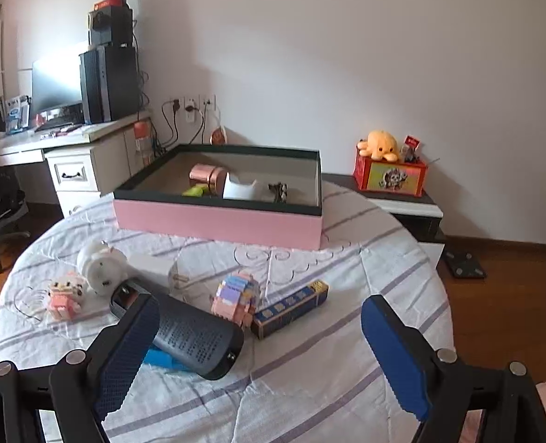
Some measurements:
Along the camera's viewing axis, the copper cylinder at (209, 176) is 43.2 centimetres out.
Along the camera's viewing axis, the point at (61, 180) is 102.0 centimetres out.
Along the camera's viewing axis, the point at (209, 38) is 118.6 centimetres out.
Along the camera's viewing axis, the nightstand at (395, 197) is 124.2 centimetres out.
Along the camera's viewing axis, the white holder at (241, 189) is 37.2 centimetres out.
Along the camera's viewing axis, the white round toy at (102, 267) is 24.0 centimetres out.
